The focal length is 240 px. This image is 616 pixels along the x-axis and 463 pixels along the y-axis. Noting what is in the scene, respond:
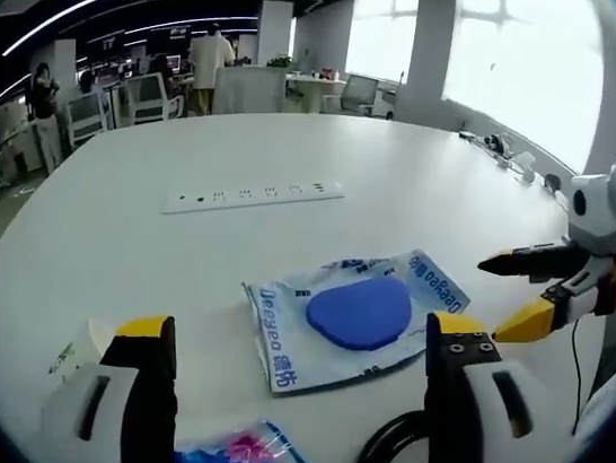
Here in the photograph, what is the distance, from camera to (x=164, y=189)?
355mm

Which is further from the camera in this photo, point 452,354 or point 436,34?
point 436,34

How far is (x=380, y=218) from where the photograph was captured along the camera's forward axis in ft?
1.173

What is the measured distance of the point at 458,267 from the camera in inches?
11.36

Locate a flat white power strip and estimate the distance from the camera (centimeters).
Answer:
[253,195], 36.6 centimeters

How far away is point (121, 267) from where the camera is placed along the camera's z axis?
0.220 meters

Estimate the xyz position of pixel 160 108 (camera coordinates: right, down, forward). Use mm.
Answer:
(-1511, -1228, 1861)

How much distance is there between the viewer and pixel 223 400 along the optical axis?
14.5 centimetres

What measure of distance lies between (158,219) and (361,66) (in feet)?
13.656

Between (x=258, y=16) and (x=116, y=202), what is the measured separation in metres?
5.998

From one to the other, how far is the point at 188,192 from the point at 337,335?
315 mm

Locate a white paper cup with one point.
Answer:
[79,351]

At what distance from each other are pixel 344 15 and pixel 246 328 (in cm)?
516.6

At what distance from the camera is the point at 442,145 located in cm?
80.7

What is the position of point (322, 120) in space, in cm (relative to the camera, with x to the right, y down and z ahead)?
(5.3, -40.0, 79.5)

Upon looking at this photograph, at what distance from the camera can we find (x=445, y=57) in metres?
1.765

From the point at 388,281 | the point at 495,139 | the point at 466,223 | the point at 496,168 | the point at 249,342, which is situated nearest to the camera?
the point at 249,342

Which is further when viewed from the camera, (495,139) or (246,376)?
(495,139)

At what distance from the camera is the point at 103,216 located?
0.279 meters

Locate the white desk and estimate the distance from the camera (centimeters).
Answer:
(406, 171), 52.5 centimeters
